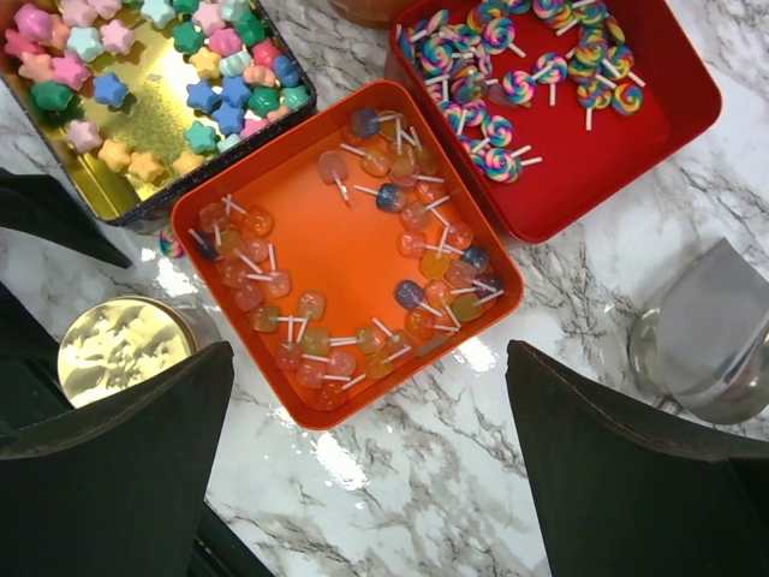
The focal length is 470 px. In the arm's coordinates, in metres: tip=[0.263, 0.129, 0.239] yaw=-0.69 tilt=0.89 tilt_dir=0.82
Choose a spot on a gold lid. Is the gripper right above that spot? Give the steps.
Gold lid: at (124, 341)
Where the gripper would land: (356, 321)
Error right in the image ≈ -0.148 m
Error up in the image ≈ -0.008 m
Image right, in the arm's axes = (cos(yaw), sin(yaw)) = (cos(-0.69), sin(-0.69)) = (0.771, -0.637)
Image up, in the arm's axes = (-sin(yaw), cos(yaw)) = (0.637, 0.771)
Move = error right × image right + error up × image up = -0.148 × (0.771, -0.637) + (-0.008) × (0.637, 0.771) = (-0.119, 0.088) m
Target = tip + move = (0.263, 0.129) + (-0.119, 0.088) = (0.144, 0.217) m
Distance to move = √((-0.119)² + 0.088²) = 0.148 m
Lined up (within 0.02 m)? 0.148 ≥ 0.02, so no
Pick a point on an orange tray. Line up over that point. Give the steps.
Orange tray: at (338, 251)
Where the gripper would land: (356, 321)
Error right in the image ≈ -0.014 m
Error up in the image ≈ 0.055 m
Image right, in the arm's axes = (cos(yaw), sin(yaw)) = (cos(-0.69), sin(-0.69)) = (0.771, -0.637)
Image up, in the arm's axes = (-sin(yaw), cos(yaw)) = (0.637, 0.771)
Move = error right × image right + error up × image up = -0.014 × (0.771, -0.637) + 0.055 × (0.637, 0.771) = (0.024, 0.051) m
Target = tip + move = (0.263, 0.129) + (0.024, 0.051) = (0.287, 0.180) m
Distance to move = √(0.024² + 0.051²) = 0.056 m
Lined up before the move (within 0.02 m)? 0.056 ≥ 0.02, so no
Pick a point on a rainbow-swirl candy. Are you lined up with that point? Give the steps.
Rainbow-swirl candy: at (629, 96)
Where the gripper would land: (356, 321)
Error right in the image ≈ 0.222 m
Error up in the image ≈ 0.181 m
Image right, in the arm's axes = (cos(yaw), sin(yaw)) = (cos(-0.69), sin(-0.69)) = (0.771, -0.637)
Image up, in the arm's axes = (-sin(yaw), cos(yaw)) = (0.637, 0.771)
Move = error right × image right + error up × image up = 0.222 × (0.771, -0.637) + 0.181 × (0.637, 0.771) = (0.286, -0.002) m
Target = tip + move = (0.263, 0.129) + (0.286, -0.002) = (0.549, 0.127) m
Distance to move = √(0.286² + (-0.002)²) = 0.286 m
Lined up (within 0.02 m)? 0.286 ≥ 0.02, so no
